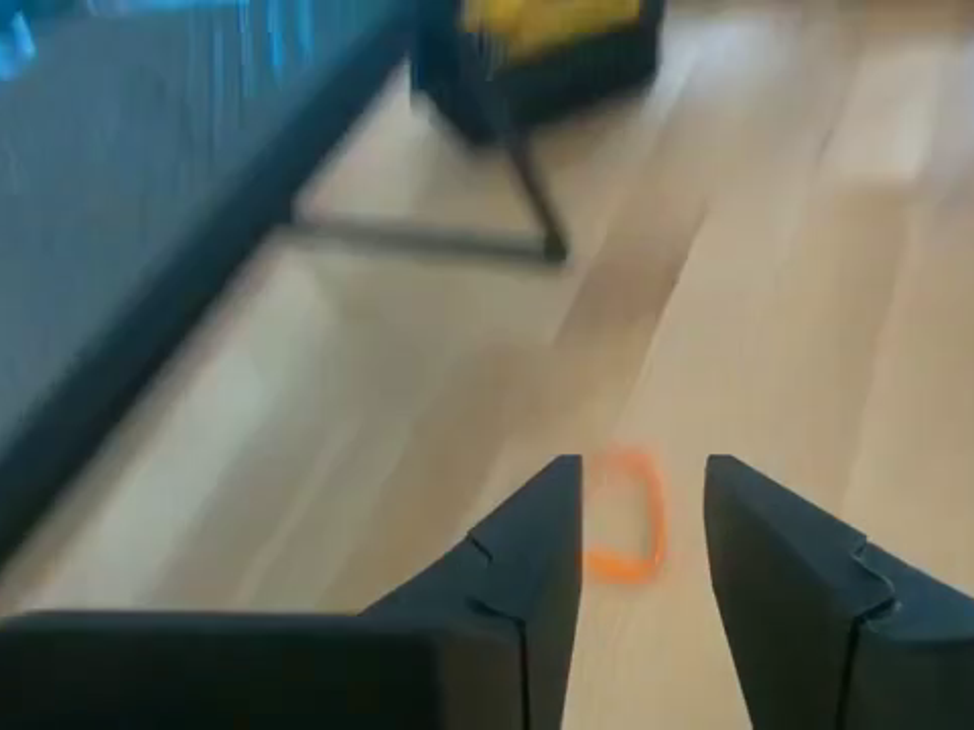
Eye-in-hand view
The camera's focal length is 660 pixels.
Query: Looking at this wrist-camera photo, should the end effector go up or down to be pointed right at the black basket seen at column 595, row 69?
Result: Up.
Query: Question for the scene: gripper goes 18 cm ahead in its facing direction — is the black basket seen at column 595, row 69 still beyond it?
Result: Yes.
